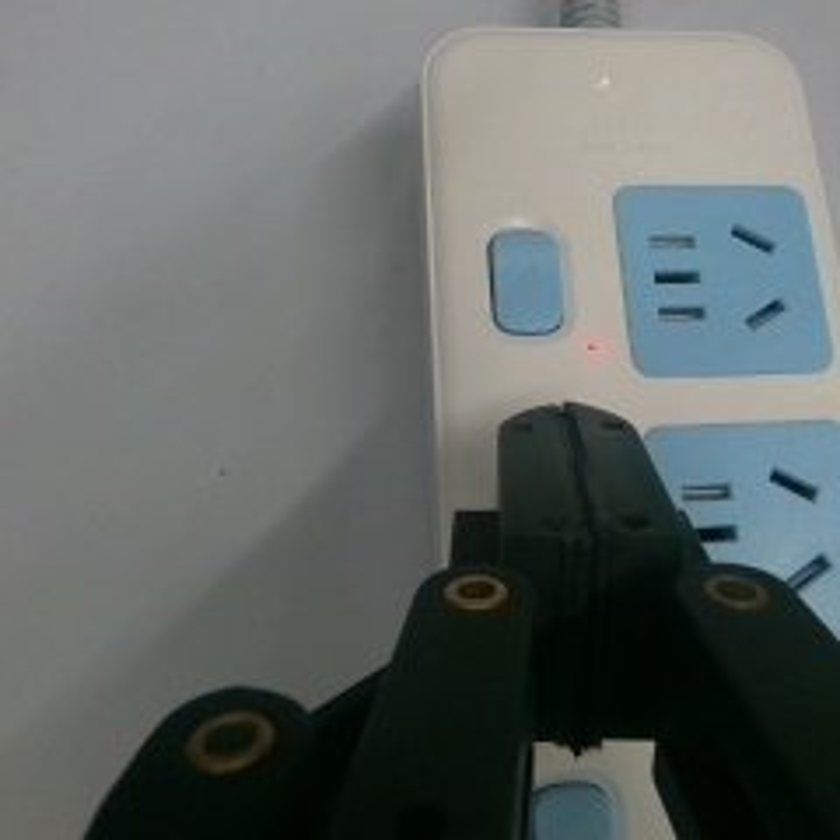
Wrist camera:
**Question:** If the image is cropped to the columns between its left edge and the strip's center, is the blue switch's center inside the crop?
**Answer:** Yes.

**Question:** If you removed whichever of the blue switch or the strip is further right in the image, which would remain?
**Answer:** The blue switch.

